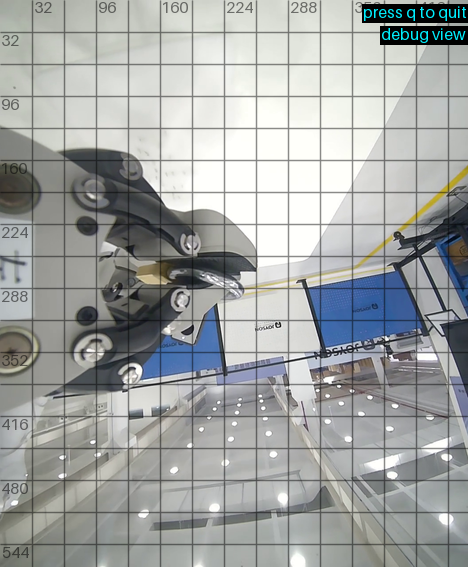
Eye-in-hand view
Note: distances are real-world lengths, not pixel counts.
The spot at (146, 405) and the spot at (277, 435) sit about 12.2 ft from each other.
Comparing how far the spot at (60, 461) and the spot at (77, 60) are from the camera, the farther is the spot at (60, 461).
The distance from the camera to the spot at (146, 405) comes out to 19.2 ft.
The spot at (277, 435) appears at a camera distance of 18.7 ft.
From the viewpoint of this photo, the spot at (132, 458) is 16.1 ft away.
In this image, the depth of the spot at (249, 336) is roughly 10.4 ft.
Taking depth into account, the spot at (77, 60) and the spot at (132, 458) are 23.0 ft apart.
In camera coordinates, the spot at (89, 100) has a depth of 0.7 ft.
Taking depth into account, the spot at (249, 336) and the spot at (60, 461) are 17.4 ft apart.
